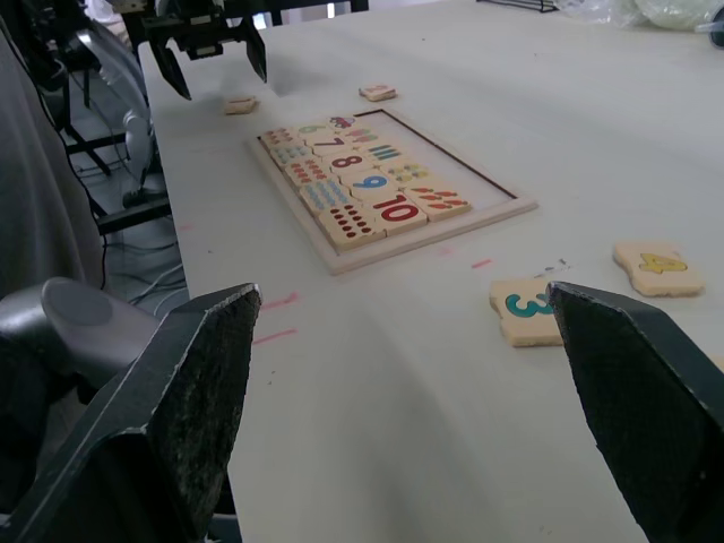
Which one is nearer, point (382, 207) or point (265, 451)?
point (265, 451)

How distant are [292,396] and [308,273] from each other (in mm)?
73

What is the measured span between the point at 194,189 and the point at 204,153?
0.210 feet

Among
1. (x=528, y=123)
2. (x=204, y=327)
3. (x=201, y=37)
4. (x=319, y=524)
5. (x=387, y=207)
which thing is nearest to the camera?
(x=204, y=327)

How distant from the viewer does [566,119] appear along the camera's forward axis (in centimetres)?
35.0

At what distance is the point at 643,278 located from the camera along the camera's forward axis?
0.196 metres

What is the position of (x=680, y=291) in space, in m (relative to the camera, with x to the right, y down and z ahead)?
(0.139, 0.010, 0.190)

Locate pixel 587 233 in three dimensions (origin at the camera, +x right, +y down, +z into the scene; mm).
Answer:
(119, -18, 230)

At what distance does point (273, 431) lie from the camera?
0.507ft

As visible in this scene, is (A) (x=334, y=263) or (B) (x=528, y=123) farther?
(B) (x=528, y=123)

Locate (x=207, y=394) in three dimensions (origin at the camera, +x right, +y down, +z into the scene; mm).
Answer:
(-25, 20, 71)

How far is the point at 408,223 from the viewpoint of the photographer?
24.4 cm

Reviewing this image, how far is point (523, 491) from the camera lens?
5.18 inches

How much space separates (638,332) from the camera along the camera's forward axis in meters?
0.070

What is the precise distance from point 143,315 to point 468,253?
37.0cm

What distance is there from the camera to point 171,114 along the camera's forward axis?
441mm

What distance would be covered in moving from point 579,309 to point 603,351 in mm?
10

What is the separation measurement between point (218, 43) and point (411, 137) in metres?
0.252

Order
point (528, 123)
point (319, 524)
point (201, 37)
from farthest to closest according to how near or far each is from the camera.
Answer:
point (201, 37) → point (528, 123) → point (319, 524)

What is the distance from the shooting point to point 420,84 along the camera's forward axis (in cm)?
45.3

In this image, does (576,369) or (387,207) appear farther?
(387,207)

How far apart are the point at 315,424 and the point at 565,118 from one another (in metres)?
0.320

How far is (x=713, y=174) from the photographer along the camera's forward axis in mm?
266
